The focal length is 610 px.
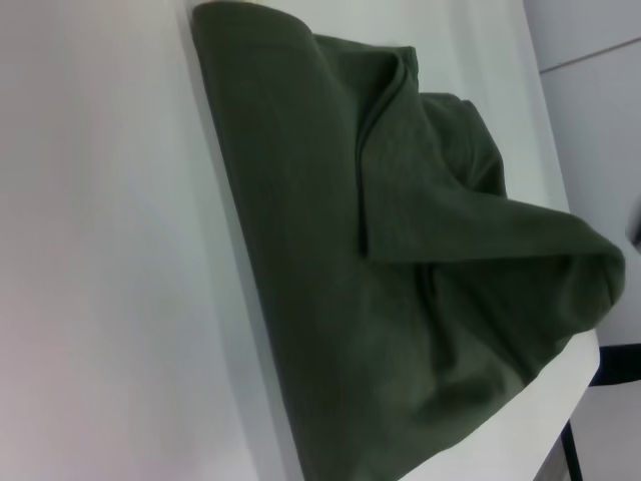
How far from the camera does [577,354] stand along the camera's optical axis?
0.716 meters

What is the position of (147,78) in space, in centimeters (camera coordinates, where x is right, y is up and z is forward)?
(-6.8, 6.8, 25.4)

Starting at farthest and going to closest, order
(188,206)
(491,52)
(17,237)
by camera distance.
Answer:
(491,52), (188,206), (17,237)

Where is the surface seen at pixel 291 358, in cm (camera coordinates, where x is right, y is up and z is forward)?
(-1.0, -5.5, 29.3)

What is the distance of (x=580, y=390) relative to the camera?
0.694m

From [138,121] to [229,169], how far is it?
52 mm

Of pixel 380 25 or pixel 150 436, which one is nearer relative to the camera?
pixel 150 436

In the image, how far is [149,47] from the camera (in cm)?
25.8

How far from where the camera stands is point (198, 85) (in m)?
0.277

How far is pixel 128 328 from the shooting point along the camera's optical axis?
0.736 ft

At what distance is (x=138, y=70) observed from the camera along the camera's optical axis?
0.250 m

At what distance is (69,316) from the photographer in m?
0.207

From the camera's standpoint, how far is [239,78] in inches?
11.17

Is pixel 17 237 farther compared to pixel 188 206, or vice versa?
pixel 188 206

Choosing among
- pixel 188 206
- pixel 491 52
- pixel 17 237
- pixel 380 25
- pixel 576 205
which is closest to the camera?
pixel 17 237

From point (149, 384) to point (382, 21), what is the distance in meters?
0.324

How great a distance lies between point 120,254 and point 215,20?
0.123m

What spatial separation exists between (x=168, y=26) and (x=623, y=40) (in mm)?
682

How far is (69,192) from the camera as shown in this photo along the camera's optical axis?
215 mm

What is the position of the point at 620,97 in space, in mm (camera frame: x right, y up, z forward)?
(386, 185, 777)

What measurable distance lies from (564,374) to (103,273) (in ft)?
1.868

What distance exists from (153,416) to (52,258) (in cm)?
6.9
